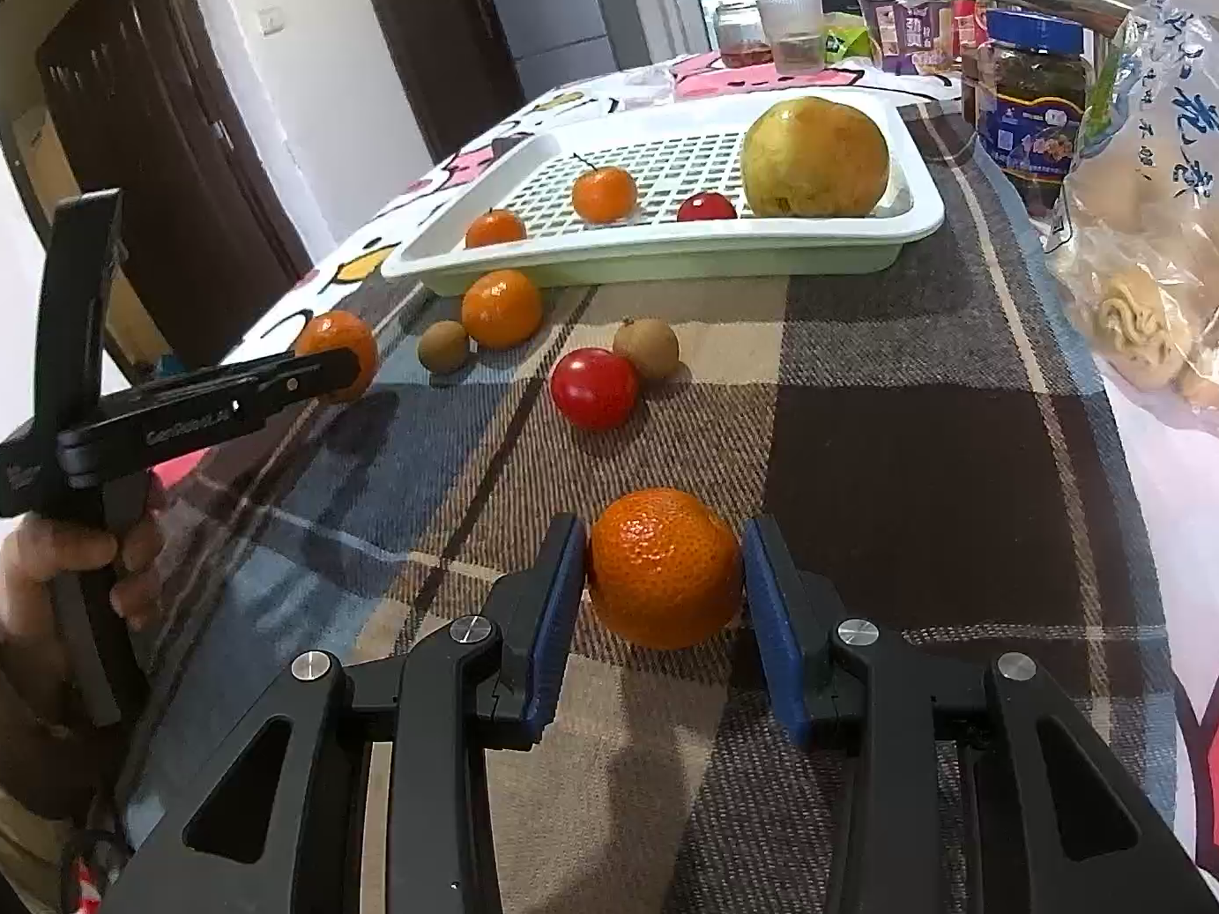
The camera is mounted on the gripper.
How far is the cherry tomato seen at x=590, y=382 to the blue-lidded jar seen at x=1031, y=88? [millimetres]
278

The cherry tomato seen at x=590, y=382 width? [millimetres]
31

Order the small orange seen at x=664, y=561 and the blue-lidded jar seen at x=1031, y=88 by distance to the camera: which is closest?
small orange

